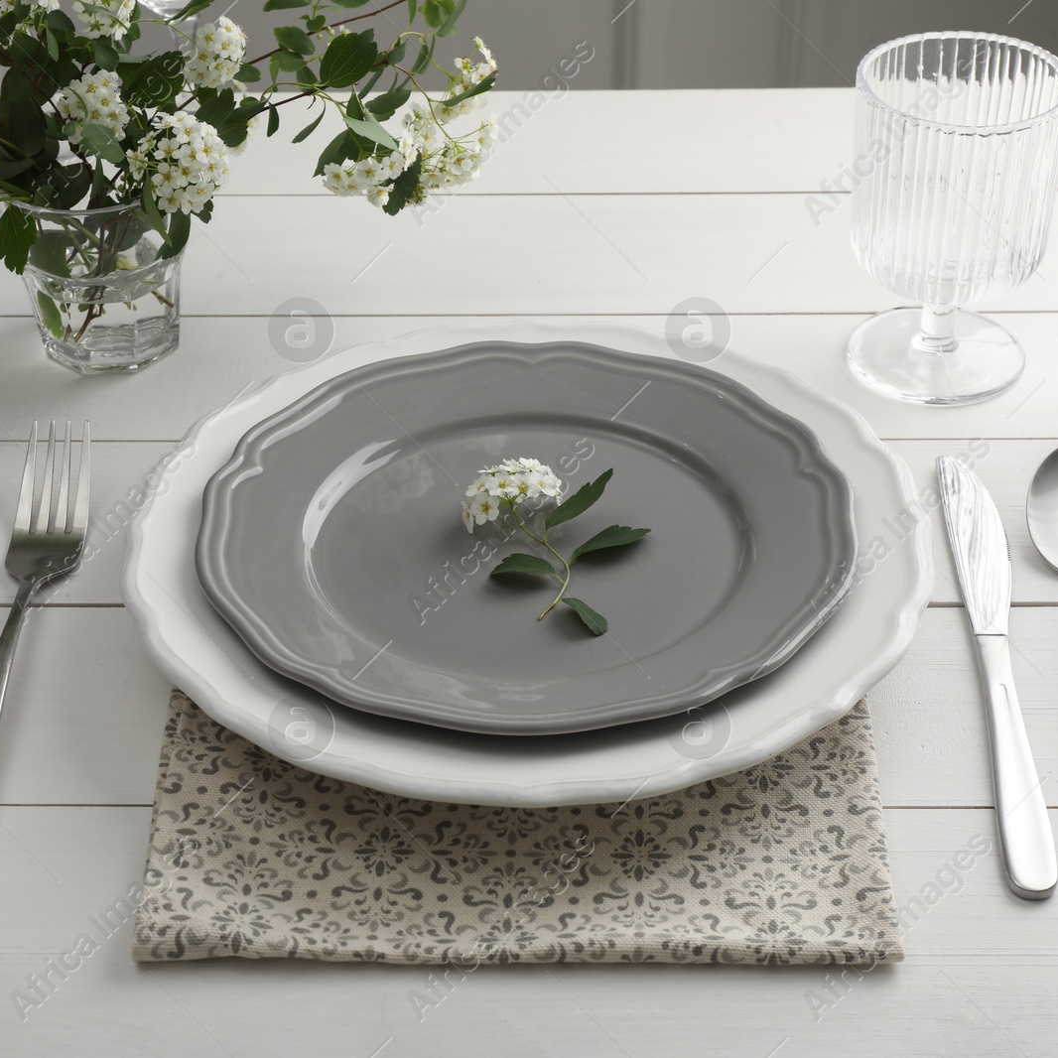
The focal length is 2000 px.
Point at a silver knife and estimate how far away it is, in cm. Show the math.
Location: (996, 679)
Endpoints: (955, 460), (1037, 898)
Apparent size = sqrt((1037 - 955)^2 + (898 - 460)^2) = 446 px
Physical size ≈ 14.3 cm
Distance = focal length * physical size / apparent size = 2000 * 14.3 / 446 = 64.1 cm
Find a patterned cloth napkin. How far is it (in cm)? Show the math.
Location: (515, 862)
Endpoints: (153, 862), (883, 869)
Apparent size = sqrt((883 - 153)^2 + (869 - 862)^2) = 730 px
Physical size ≈ 21.4 cm
Distance = focal length * physical size / apparent size = 2000 * 21.4 / 730 = 58.6 cm
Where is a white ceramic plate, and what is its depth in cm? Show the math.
Location: (556, 755)
Endpoints: (143, 628), (918, 615)
Apparent size = sqrt((918 - 143)^2 + (628 - 615)^2) = 775 px
Physical size ≈ 23.5 cm
Distance = focal length * physical size / apparent size = 2000 * 23.5 / 775 = 60.6 cm
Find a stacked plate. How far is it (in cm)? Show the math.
Location: (461, 655)
Endpoints: (131, 573), (925, 566)
Apparent size = sqrt((925 - 131)^2 + (573 - 566)^2) = 794 px
Physical size ≈ 25.8 cm
Distance = focal length * physical size / apparent size = 2000 * 25.8 / 794 = 65.0 cm
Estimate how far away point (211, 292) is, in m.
0.847
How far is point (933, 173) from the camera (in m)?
0.744
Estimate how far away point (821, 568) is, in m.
0.638
